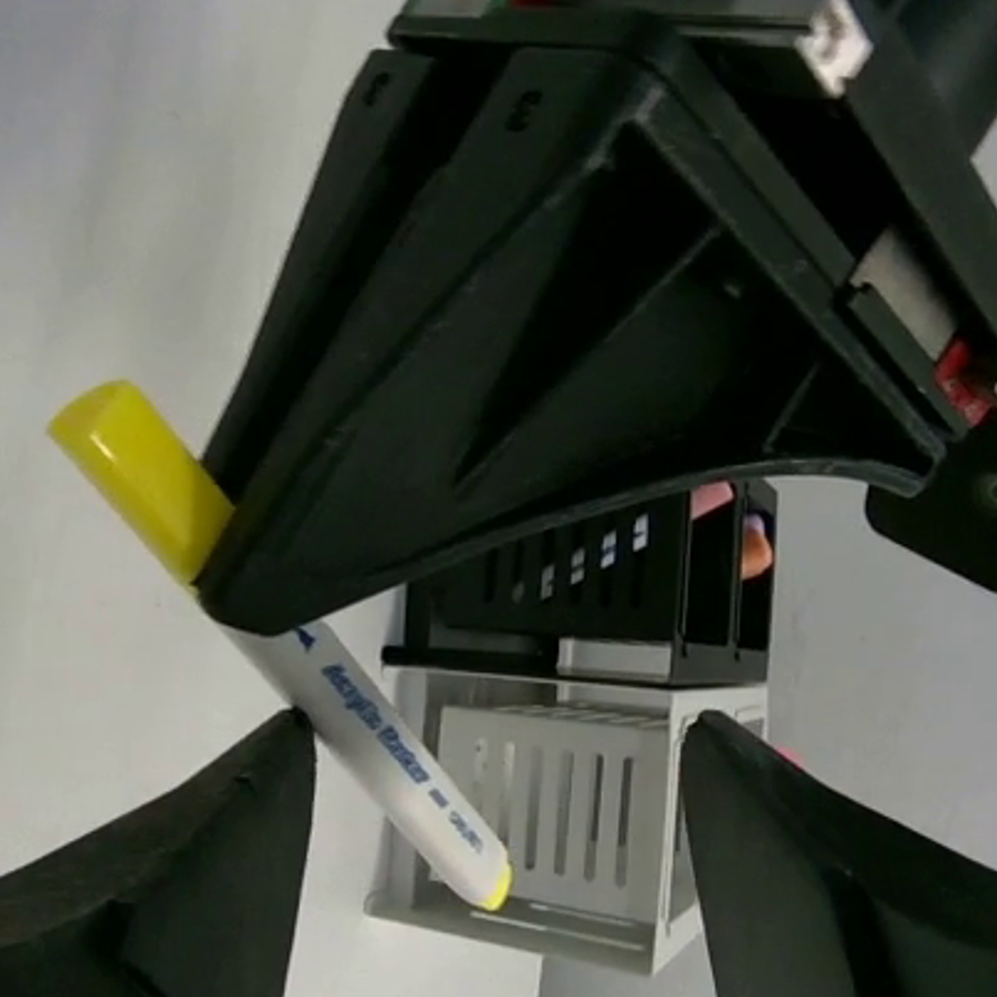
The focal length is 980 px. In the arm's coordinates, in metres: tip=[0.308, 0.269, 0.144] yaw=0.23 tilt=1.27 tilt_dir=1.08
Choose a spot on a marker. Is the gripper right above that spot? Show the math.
Marker: at (110, 429)
Where the gripper would land: (401, 728)
Error right in the picture ~ -0.047 m
Error up in the picture ~ 0.043 m
Picture right, in the arm's axes = (cos(yaw), sin(yaw)) = (cos(0.23), sin(0.23)) = (0.974, 0.228)
Picture up, in the arm's axes = (-sin(yaw), cos(yaw)) = (-0.228, 0.974)
Move = error right * picture right + error up * picture up = -0.047 * (0.974, 0.228) + 0.043 * (-0.228, 0.974) = (-0.056, 0.031) m
Goal = tip + move = (0.308, 0.269) + (-0.056, 0.031) = (0.252, 0.300) m
Length of the move = sqrt((-0.056)**2 + 0.031**2) = 0.064 m
Lined up (within 0.02 m)? 0.064 >= 0.02, so no
